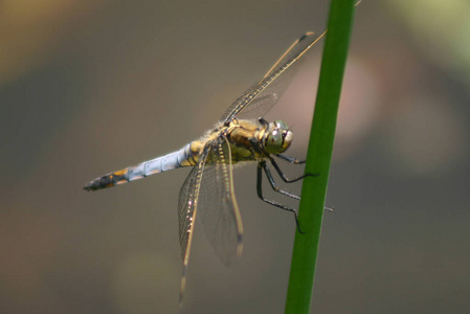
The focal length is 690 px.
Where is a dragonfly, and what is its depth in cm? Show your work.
Pixel: (222, 159)
Edge pixels: (180, 301), (325, 31)
Span in pixels = √((325 - 180)² + (301 - 31)²) = 306 px
Real span ≈ 6.6 cm
Depth = focal length × real span / span in pixels = 690 × 6.6 / 306 = 14.9 cm
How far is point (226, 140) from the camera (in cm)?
14.9
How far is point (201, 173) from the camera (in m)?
0.15
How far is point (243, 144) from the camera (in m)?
0.15
